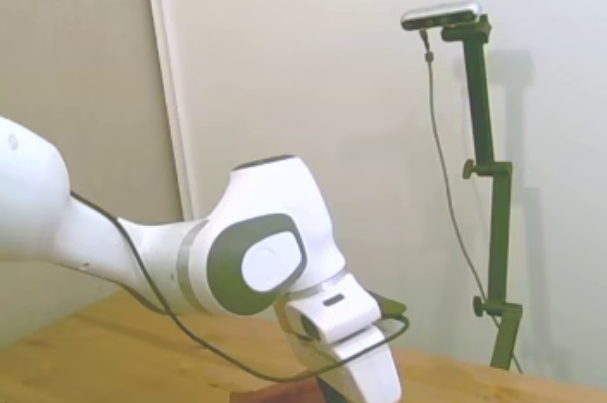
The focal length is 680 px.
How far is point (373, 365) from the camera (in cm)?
62.5
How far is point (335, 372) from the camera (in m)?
0.689
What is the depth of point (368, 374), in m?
0.624
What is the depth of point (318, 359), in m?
0.730
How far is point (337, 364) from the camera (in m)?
0.672
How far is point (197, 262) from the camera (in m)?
0.604
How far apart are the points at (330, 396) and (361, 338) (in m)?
0.171
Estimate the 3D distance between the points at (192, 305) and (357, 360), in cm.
16.1
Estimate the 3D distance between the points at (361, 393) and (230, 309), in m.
0.148
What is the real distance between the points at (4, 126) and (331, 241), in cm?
33.9
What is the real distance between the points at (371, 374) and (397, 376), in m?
0.026
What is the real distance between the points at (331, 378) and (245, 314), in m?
0.158
